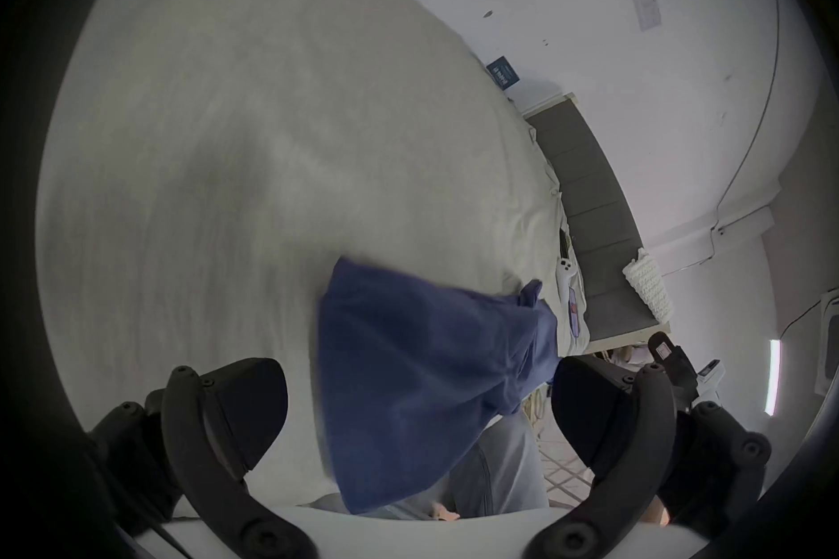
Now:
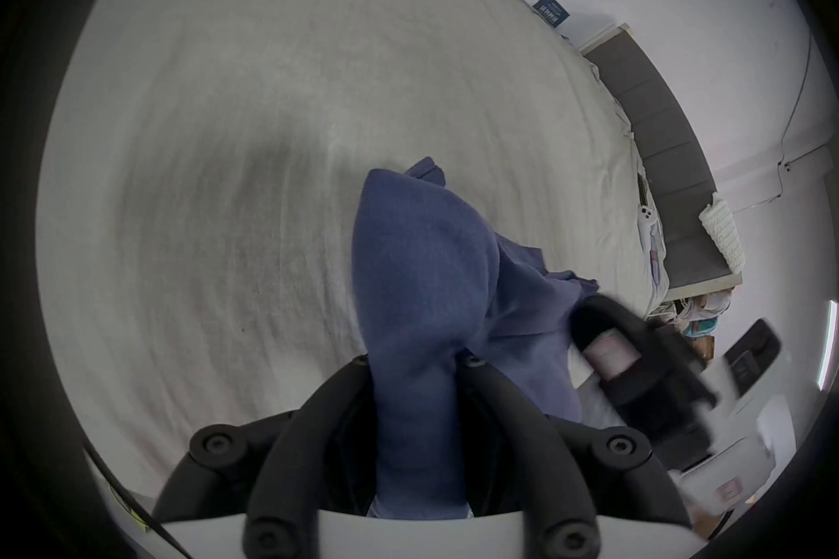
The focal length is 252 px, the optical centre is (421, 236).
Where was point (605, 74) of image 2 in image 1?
[542, 137]
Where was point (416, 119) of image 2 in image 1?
[305, 108]
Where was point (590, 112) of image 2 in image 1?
[516, 163]
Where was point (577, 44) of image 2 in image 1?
[522, 108]
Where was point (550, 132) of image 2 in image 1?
[460, 164]
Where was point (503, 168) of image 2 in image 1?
[389, 175]
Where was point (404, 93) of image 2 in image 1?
[303, 86]
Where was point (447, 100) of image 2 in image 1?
[345, 103]
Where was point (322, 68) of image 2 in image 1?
[240, 49]
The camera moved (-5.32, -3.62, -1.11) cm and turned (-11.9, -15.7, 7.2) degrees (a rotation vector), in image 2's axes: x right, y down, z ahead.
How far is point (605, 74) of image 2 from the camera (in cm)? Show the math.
Same point in image 1: (542, 137)
Lens distortion: too large to triangulate
Depth by eye ≈ 76.9 cm
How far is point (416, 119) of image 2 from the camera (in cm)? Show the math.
Same point in image 1: (305, 108)
Lens distortion: too large to triangulate
Depth by eye ≈ 17.0 cm
